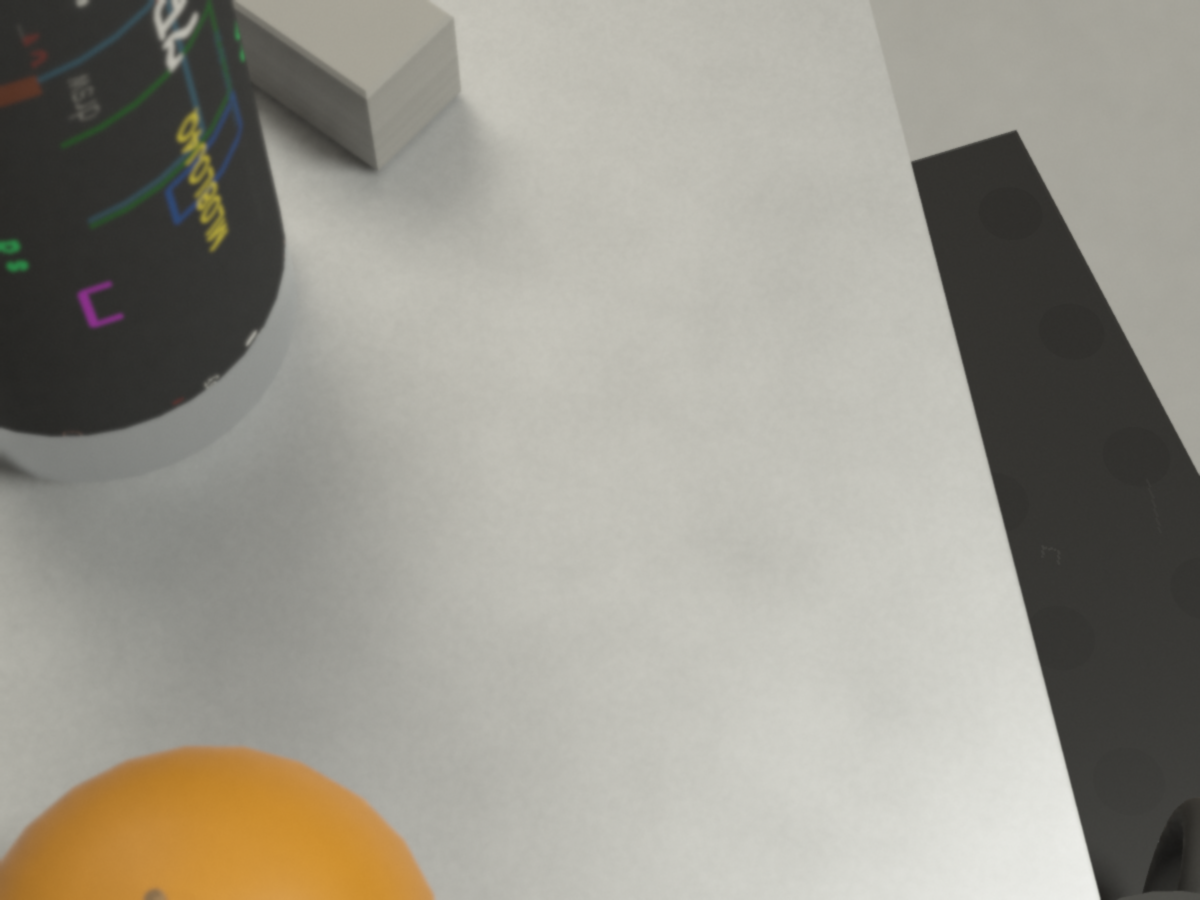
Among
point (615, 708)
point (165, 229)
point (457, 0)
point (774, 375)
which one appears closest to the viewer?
point (165, 229)

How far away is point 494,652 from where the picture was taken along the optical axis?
1.143 ft

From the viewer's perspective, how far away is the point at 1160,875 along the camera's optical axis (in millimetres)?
582

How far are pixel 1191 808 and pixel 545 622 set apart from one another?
253 millimetres

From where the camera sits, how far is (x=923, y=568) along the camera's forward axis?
0.354m

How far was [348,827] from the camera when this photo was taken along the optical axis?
11.32 inches

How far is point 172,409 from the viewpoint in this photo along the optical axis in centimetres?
35.0

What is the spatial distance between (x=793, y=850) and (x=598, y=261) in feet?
0.334

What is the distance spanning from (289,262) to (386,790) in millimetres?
86

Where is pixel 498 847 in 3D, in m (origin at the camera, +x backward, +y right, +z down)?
(-0.334, -0.014, 0.056)

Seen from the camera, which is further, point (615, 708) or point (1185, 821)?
point (1185, 821)

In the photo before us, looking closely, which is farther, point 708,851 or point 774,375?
point 774,375

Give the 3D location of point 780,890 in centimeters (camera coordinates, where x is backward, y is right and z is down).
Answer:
(-33.1, 2.5, 6.2)

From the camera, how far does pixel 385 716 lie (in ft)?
1.128

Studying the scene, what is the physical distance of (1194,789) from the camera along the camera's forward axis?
63.2cm

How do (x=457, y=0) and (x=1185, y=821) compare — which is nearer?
(x=457, y=0)

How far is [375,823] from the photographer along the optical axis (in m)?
0.294

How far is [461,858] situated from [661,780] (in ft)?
0.100

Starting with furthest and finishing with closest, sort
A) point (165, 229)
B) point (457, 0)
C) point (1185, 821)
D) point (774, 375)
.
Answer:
1. point (1185, 821)
2. point (457, 0)
3. point (774, 375)
4. point (165, 229)

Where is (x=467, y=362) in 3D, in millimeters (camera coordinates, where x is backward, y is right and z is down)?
(-371, -21, -14)

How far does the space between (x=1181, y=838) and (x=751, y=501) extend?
251mm

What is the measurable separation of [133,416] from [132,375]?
11 millimetres

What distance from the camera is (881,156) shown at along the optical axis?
389 millimetres
